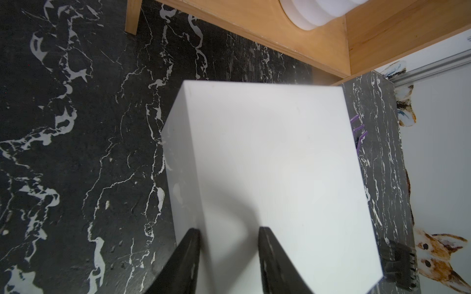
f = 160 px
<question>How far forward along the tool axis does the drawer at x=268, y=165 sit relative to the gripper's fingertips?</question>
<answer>Looks like 1.1 inches.</answer>
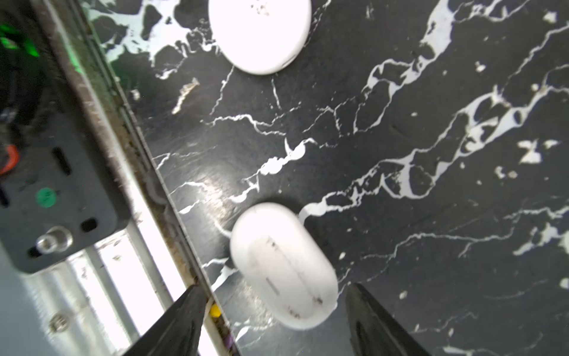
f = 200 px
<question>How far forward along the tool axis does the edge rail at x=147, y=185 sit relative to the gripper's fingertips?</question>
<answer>Looks like 1.6 inches.</answer>
